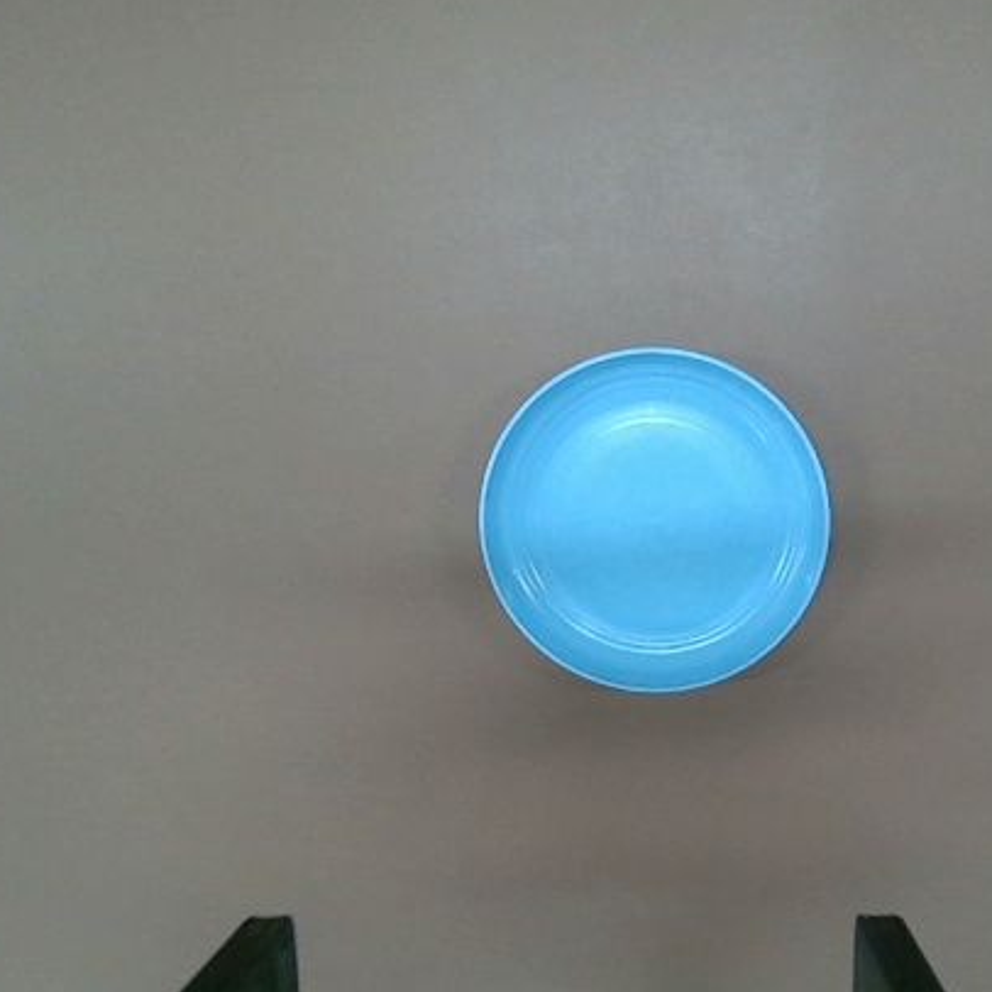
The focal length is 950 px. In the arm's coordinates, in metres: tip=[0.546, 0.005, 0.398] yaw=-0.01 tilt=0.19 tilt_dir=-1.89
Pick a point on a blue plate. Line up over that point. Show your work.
Blue plate: at (656, 506)
Where the gripper would land: (659, 501)
Offset right in the picture ≈ -0.002 m
Offset up in the picture ≈ -0.003 m
Picture right, in the arm's axes = (cos(yaw), sin(yaw)) = (cos(-0.01), sin(-0.01)) = (1.000, -0.010)
Picture up, in the arm's axes = (-sin(yaw), cos(yaw)) = (0.010, 1.000)
Move = offset right × picture right + offset up × picture up = -0.002 × (1.000, -0.010) + (-0.003) × (0.010, 1.000) = (-0.002, -0.003) m
New position = tip + move = (0.546, 0.005) + (-0.002, -0.003) = (0.544, 0.002) m
Length of the move = √((-0.002)² + (-0.003)²) = 0.004 m
Lined up before moving (within 0.02 m)? 0.004 < 0.02, so yes
